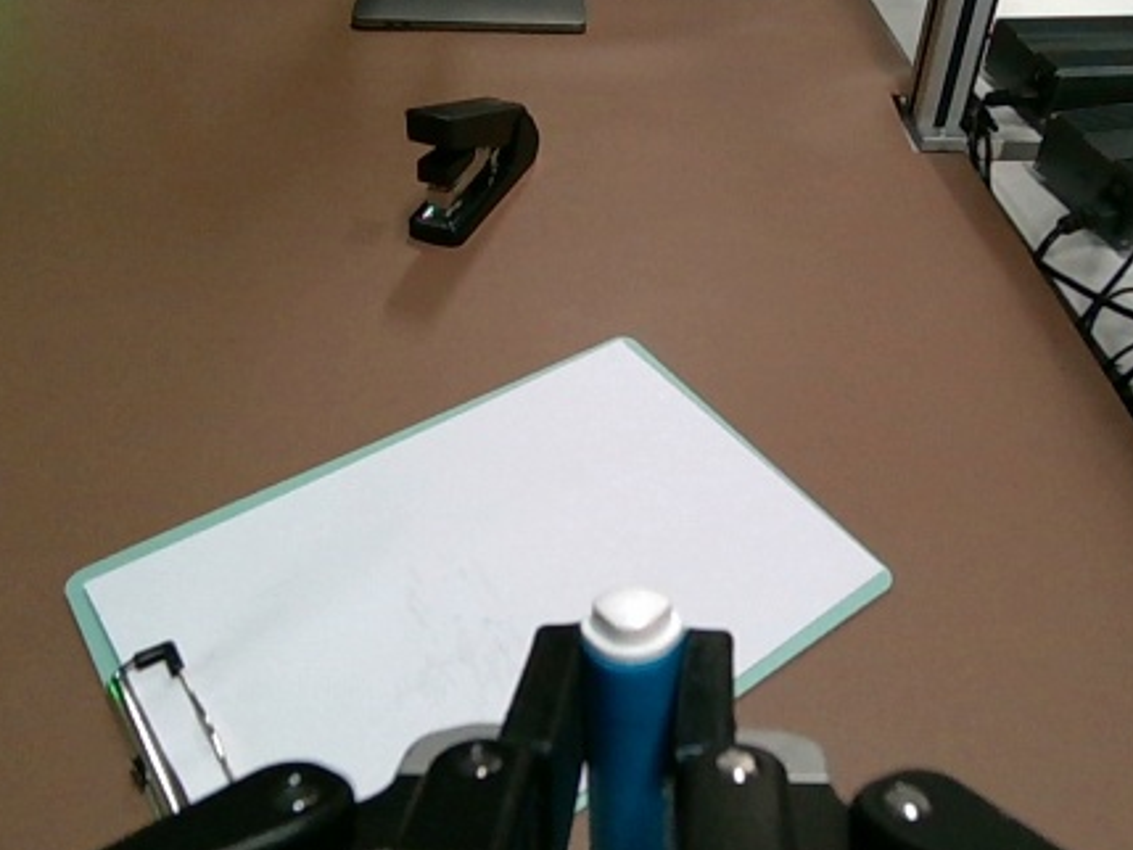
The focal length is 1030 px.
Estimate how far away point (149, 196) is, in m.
0.69
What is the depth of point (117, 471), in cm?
50.0
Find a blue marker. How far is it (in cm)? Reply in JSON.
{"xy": [632, 634], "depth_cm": 14.7}
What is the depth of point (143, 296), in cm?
60.4
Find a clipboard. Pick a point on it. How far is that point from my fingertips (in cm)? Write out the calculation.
Where the fingertips would meet: pixel (638, 696), depth ≈ 16.4 cm
Clipboard: pixel (344, 616), depth ≈ 44.5 cm
Forward = object depth - fingertip depth = 44.5 - 16.4 = 28.1 cm
Right of the fingertips ≈ -14.7 cm
Down from the fingertips ≈ 6.8 cm
Distance = √(forward² + right² + down²) = √(28.1² + (-14.7)² + 6.8²) = 32.4 cm
